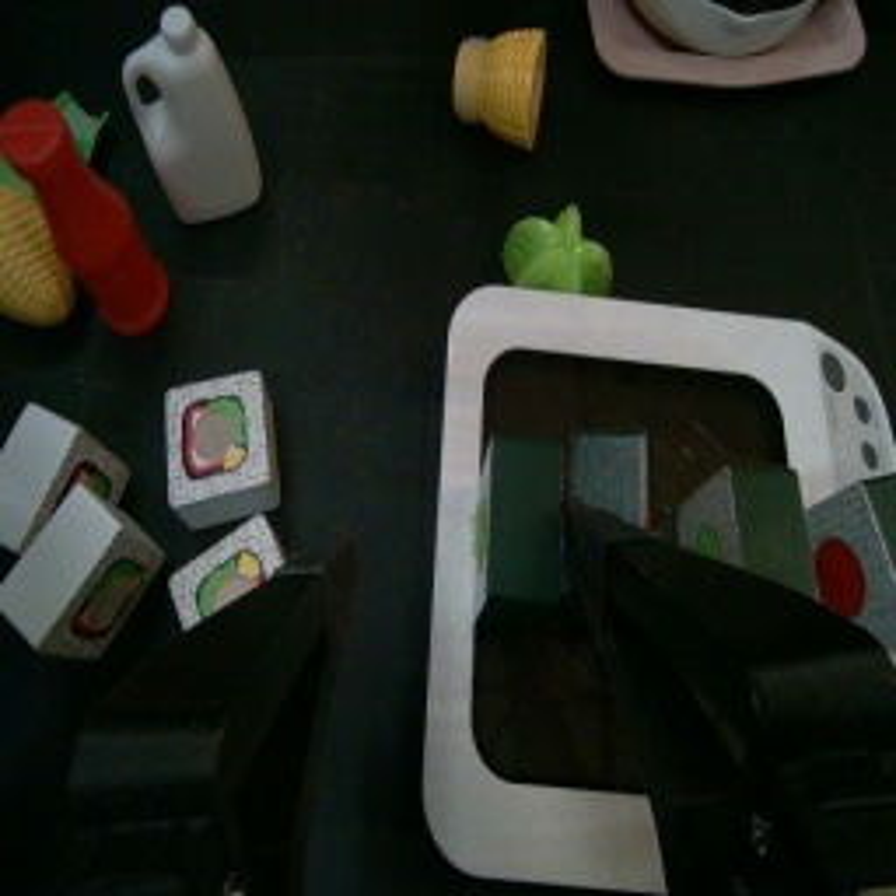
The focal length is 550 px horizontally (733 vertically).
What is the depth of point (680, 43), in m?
0.28
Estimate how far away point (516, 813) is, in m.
0.16
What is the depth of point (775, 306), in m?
0.25
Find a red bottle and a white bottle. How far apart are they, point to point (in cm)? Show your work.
Red bottle: pixel (96, 229), depth: about 19.1 cm
White bottle: pixel (194, 127), depth: about 21.3 cm
Offset across the image: about 4.4 cm
Depth offset = 21.3 - 19.1 = 2.2 cm
Total distance = sqrt(offset across the image^2 + depth offset^2) = sqrt(4.4^2 + 2.2^2) = 4.9 cm
